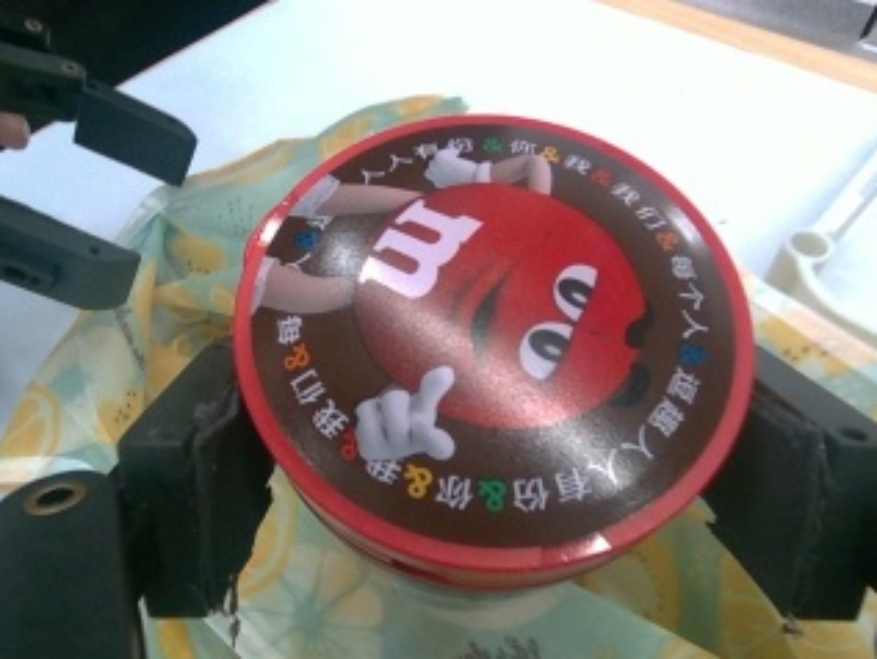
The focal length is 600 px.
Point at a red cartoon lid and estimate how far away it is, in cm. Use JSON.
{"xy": [493, 330], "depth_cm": 6.3}
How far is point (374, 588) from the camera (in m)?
0.166
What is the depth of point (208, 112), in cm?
36.8
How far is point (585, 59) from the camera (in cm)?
36.1
